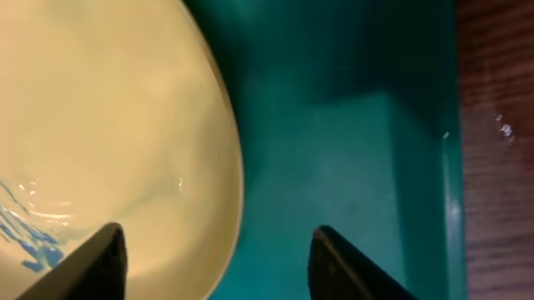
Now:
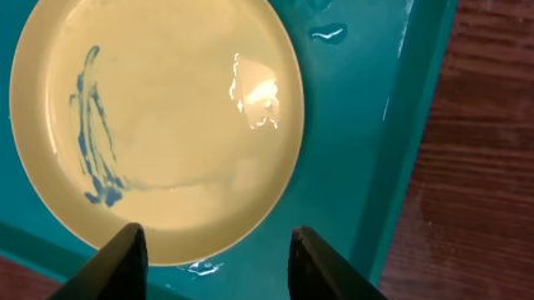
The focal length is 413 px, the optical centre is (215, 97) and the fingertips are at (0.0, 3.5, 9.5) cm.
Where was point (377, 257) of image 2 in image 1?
[447, 228]
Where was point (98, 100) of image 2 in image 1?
out of view
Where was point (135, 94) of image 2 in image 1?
out of view
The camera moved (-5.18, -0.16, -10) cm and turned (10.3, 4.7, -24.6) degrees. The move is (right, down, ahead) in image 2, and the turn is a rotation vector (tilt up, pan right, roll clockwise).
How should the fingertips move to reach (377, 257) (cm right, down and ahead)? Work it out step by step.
Same point in image 1: (447, 228)
Lens distortion: small
Without the rotation = (447, 228) rotated by (-10.3, -4.7, 24.6) degrees = (330, 393)
Parallax in y = 393 - 257 = 136 px
Pixels from centre = 393 - 97 = 296 px
Depth = (focal length · move down - pixels from centre · move ahead) / parallax = (413 · (-0.16) - 296 · (-10)) / 136 = (-66.08 - (-2960)) / 136 = 2893.92 / 136 = 21.3 cm
Right of the camera = (x - centre x) · depth / focal length = (377 - 215) · 21.3 / 413 = 8.4 cm
Down from the camera = (y - centre y) · depth / focal length = (257 - 97) · 21.3 / 413 = 8.3 cm
From the fingertips = (right, down, depth) - fingertips = (8.4, 8.3, 21.3) - (0.0, 3.5, 9.5) = (8.4, 4.8, 11.8) cm
If I closed now, would that point be between the fingertips? no
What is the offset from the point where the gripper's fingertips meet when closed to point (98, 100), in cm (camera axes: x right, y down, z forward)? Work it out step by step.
Same point in image 1: out of view, so can't triangulate
Depth by eye ≈ 26.5 cm
Right of the camera = (x - centre x) · depth / focal length = (98 - 215) · 26.5 / 413 = -7.5 cm
Down from the camera = (y - centre y) · depth / focal length = (100 - 97) · 26.5 / 413 = 0.2 cm
From the fingertips = (right, down, depth) - fingertips = (-7.5, 0.2, 26.5) - (0.0, 3.5, 9.5) = (-7.5, -3.3, 17.0) cm
If I closed now, would that point be between the fingertips? no
